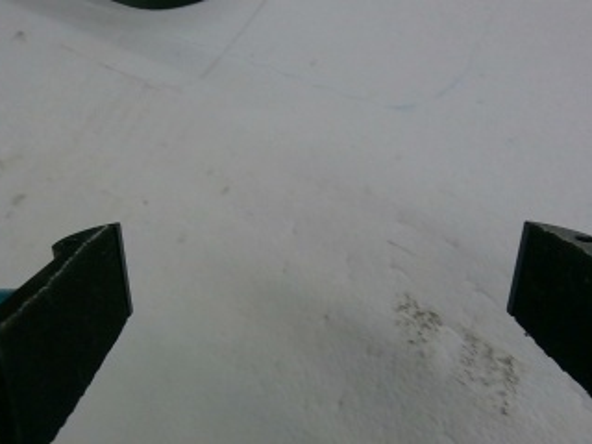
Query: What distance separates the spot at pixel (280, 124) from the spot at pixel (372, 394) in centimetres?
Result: 13.7 cm
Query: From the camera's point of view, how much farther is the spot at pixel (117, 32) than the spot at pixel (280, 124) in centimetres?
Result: 5.2 cm
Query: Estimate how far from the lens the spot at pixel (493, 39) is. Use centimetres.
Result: 21.3 cm
